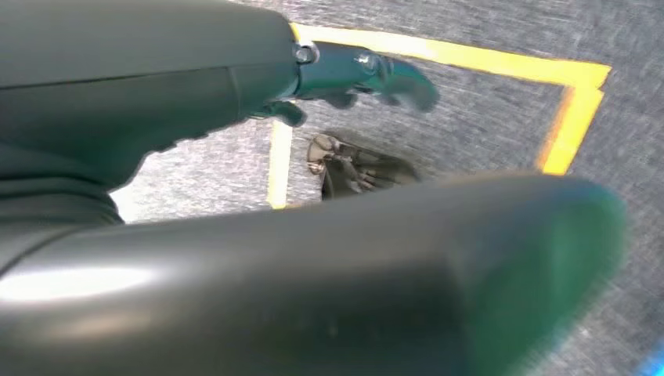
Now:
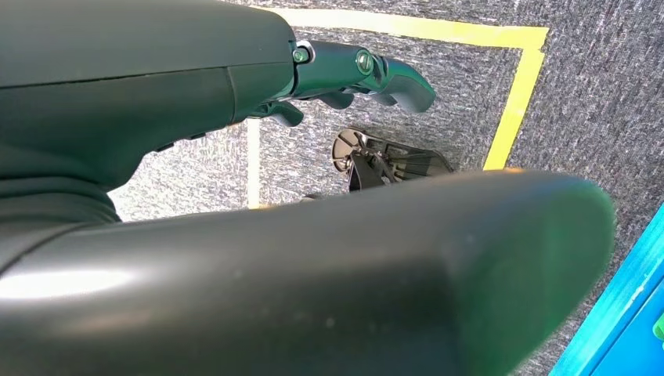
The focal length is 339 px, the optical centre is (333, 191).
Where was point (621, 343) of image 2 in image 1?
out of view
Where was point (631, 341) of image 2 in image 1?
out of view
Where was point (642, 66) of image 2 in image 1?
out of view
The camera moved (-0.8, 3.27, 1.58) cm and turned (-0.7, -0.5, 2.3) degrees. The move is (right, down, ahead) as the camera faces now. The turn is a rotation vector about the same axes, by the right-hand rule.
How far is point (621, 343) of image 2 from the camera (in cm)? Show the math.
Same point in image 1: out of view, so can't triangulate
Depth ≈ 35.7 cm
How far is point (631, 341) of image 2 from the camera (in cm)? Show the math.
Same point in image 1: out of view, so can't triangulate
Depth ≈ 35.2 cm
